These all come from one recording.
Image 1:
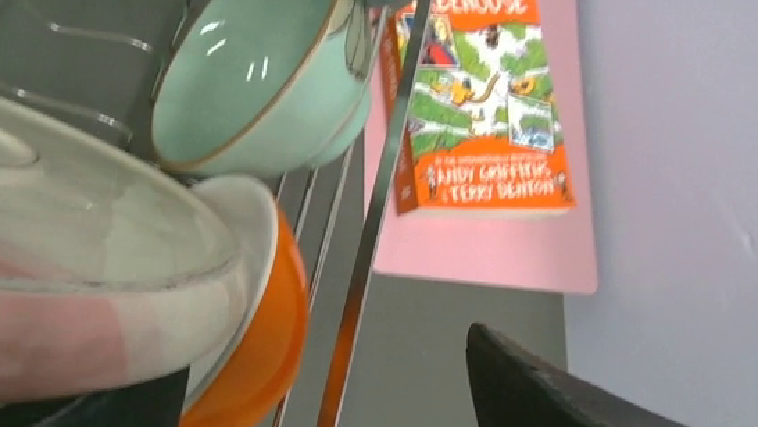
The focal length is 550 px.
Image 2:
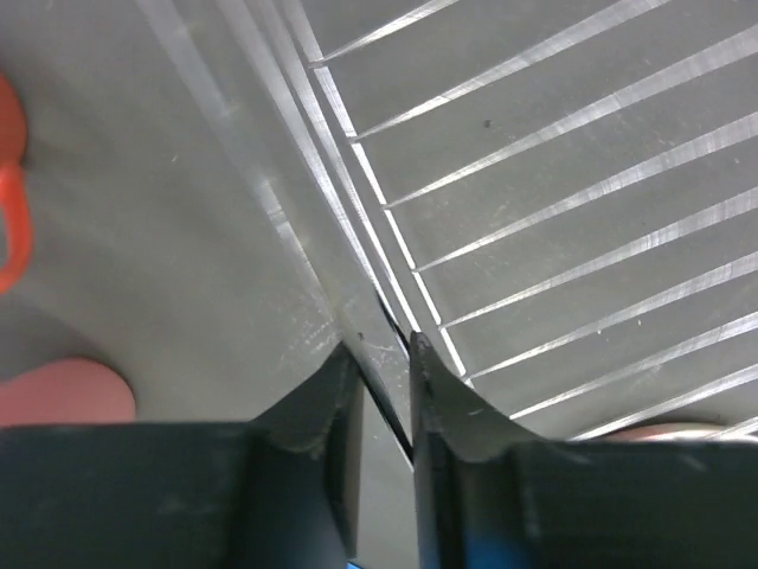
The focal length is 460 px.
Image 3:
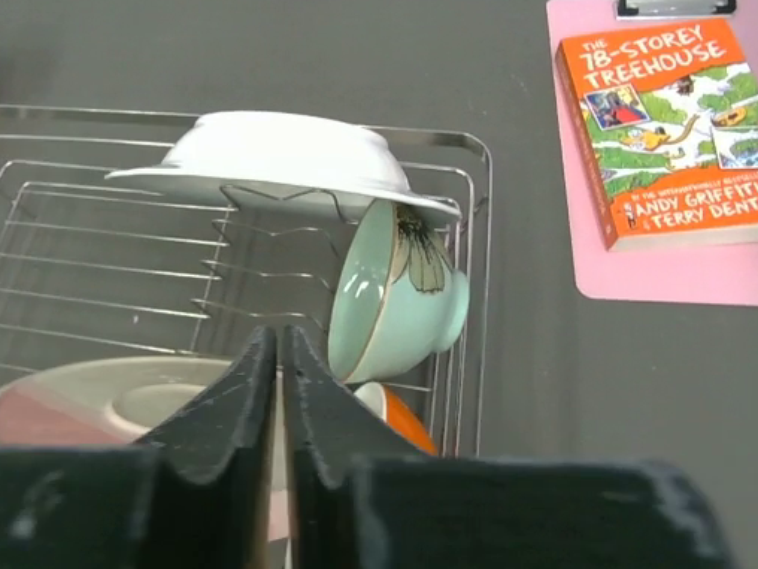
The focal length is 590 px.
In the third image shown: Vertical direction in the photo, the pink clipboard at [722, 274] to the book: up.
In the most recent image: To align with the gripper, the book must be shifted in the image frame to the left.
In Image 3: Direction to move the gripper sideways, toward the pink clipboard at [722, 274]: right.
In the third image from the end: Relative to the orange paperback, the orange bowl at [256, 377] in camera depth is closer.
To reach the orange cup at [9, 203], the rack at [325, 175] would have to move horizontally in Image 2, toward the left.
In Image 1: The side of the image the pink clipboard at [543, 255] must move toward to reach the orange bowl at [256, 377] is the left.
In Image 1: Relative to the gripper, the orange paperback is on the right.
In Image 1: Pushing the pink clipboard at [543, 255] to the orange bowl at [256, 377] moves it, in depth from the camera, closer
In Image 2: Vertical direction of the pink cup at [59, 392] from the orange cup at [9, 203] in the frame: down
